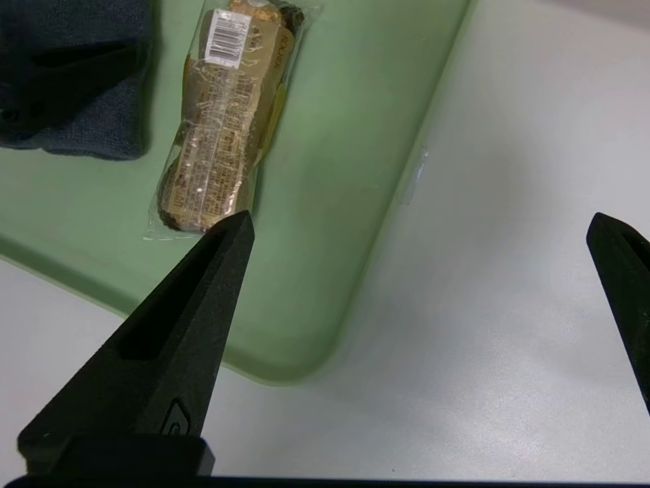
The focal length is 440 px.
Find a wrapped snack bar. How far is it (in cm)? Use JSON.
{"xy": [222, 128], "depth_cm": 20.3}
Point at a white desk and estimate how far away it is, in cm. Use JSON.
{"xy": [586, 136], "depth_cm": 21.1}
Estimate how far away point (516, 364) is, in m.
0.214
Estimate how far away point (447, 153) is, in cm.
22.0
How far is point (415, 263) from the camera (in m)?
0.222
